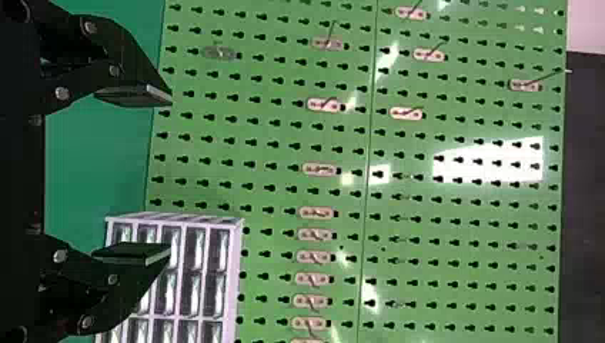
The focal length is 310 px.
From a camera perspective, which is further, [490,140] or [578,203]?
[578,203]

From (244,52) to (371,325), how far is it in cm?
70.6

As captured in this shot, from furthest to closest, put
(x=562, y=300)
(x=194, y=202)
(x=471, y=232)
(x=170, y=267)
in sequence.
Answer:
(x=562, y=300), (x=471, y=232), (x=194, y=202), (x=170, y=267)

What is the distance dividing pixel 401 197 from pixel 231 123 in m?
0.436

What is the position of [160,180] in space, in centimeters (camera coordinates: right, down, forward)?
(-32.1, 1.6, 69.8)

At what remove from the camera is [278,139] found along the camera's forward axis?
70.8 cm

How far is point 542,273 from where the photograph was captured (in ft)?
2.448

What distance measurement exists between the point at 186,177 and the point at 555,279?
3.012 feet

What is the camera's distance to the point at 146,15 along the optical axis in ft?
2.027

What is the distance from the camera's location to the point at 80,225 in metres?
0.466

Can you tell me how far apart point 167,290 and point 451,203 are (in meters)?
0.638

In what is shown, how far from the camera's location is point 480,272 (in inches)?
28.90

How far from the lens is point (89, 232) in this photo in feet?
1.599

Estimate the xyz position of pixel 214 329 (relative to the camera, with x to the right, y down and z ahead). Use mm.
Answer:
(-150, 269, 529)

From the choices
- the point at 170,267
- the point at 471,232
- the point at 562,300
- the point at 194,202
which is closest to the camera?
the point at 170,267

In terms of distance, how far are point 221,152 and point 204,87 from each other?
15.2cm

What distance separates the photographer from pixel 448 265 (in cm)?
72.6

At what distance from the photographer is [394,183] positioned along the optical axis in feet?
2.381

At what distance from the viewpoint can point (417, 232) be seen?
726 millimetres

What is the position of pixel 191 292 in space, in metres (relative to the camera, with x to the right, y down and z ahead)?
(-0.191, 0.206, 0.533)

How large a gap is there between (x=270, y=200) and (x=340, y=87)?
1.052 ft

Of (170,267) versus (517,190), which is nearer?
(170,267)

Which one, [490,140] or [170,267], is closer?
[170,267]
